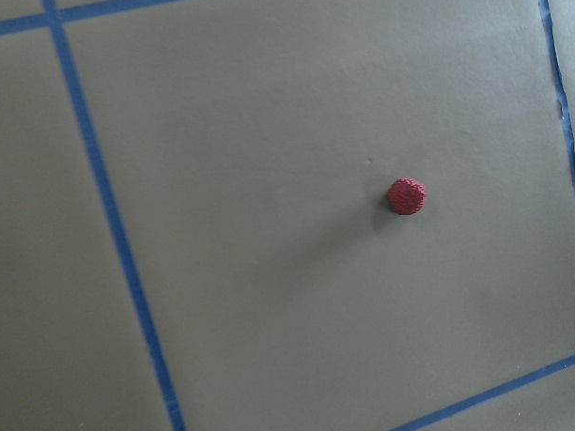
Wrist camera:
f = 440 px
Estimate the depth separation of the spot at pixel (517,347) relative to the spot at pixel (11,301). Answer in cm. 9cm
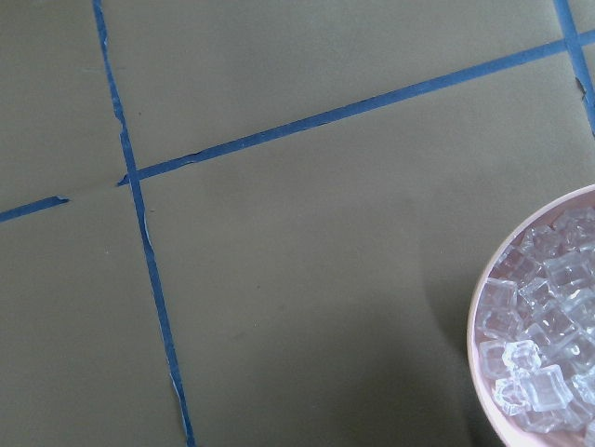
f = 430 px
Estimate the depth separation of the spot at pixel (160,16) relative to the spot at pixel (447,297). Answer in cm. 6cm
